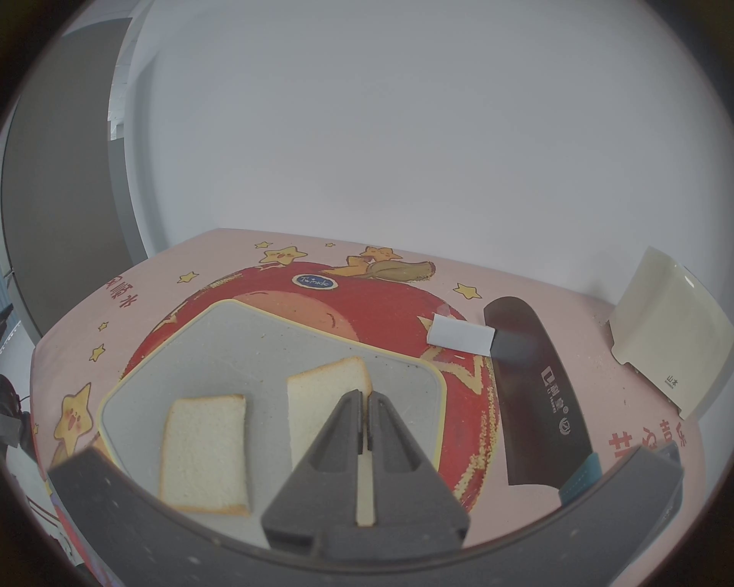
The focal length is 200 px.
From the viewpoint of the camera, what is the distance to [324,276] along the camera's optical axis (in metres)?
0.276

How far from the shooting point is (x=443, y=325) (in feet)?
0.566

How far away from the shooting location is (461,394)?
0.135 meters

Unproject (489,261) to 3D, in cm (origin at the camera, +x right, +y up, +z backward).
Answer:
(23.2, 6.0, -33.9)

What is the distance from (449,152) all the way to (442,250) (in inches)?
6.82

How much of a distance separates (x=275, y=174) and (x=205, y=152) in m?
0.271

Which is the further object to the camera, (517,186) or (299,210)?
(299,210)

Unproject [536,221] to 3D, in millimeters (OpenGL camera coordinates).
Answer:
(300, 126, -277)

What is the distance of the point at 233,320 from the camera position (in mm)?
186

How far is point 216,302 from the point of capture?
207 millimetres

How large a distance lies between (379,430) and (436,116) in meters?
0.396

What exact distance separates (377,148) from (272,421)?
0.393 m

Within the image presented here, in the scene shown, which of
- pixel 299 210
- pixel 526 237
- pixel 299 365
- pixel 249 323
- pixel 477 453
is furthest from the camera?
pixel 299 210

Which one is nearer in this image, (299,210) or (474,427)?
(474,427)

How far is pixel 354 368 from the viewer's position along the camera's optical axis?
0.099m

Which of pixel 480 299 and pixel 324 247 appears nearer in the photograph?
pixel 480 299

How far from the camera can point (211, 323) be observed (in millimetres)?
179

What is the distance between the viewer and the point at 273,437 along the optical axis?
10.1 cm

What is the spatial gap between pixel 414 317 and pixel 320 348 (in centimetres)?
10.5

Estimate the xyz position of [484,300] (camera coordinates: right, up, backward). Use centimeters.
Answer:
(16.2, -1.0, -25.0)

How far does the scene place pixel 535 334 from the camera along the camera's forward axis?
0.108 meters

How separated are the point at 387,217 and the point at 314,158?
184 mm

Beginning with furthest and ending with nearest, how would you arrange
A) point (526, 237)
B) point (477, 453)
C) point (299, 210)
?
point (299, 210)
point (526, 237)
point (477, 453)
